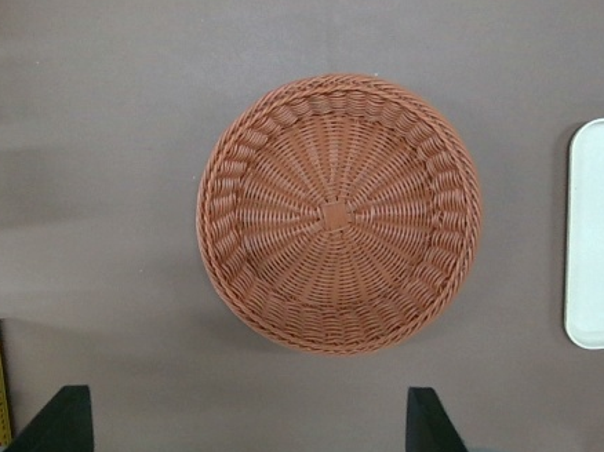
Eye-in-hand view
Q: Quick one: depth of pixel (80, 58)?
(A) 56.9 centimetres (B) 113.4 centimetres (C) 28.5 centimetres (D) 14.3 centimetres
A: (A) 56.9 centimetres
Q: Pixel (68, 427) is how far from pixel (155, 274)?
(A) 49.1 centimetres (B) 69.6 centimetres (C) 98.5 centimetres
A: (A) 49.1 centimetres
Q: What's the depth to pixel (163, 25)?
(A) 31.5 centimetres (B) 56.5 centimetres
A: (B) 56.5 centimetres
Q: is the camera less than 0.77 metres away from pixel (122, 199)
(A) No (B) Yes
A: (B) Yes
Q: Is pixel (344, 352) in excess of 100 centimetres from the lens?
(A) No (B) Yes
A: (A) No
